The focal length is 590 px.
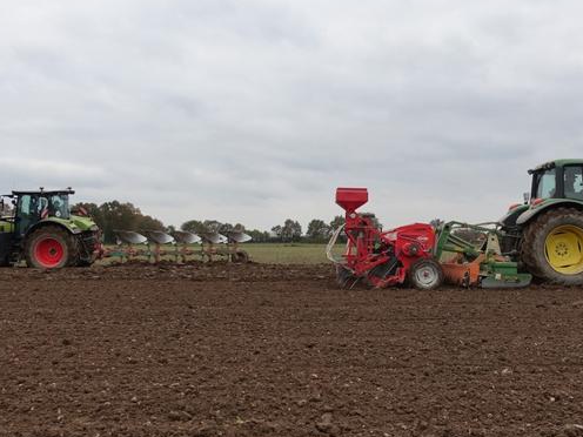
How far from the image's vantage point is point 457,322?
6524 mm

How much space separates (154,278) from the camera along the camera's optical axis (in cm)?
1202

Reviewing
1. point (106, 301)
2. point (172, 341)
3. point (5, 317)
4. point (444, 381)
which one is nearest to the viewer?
point (444, 381)

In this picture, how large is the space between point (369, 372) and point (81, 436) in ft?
6.88

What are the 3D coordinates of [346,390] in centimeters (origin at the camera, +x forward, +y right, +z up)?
(404, 38, -118)

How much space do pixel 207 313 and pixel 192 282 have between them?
4.03 meters

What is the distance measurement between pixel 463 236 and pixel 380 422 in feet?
24.9

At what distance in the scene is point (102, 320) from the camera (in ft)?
22.2

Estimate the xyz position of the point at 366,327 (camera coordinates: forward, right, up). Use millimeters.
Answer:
(6288, 802, -1164)

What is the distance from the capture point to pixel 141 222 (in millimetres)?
32379

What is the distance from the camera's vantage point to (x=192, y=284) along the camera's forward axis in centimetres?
1068

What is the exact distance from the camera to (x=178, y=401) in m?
3.85

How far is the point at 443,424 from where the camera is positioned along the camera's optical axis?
11.2 feet

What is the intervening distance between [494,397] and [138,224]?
29.8 m

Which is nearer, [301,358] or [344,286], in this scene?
[301,358]

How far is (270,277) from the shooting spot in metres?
11.9

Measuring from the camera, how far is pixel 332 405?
12.3 ft

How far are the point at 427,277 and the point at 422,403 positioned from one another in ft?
20.1

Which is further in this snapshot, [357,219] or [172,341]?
[357,219]

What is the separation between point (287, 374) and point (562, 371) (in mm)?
2098

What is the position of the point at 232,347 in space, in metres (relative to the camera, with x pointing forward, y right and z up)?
(5.35, -0.53, -1.16)

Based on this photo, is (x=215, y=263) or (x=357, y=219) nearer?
(x=357, y=219)

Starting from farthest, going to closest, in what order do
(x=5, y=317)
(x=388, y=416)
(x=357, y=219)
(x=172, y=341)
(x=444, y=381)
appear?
(x=357, y=219) > (x=5, y=317) > (x=172, y=341) > (x=444, y=381) > (x=388, y=416)
